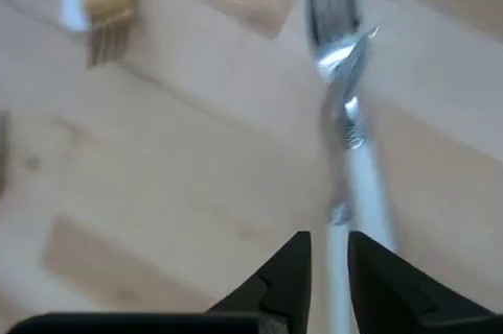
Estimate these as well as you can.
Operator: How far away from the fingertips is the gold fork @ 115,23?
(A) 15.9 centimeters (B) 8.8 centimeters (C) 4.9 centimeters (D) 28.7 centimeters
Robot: A
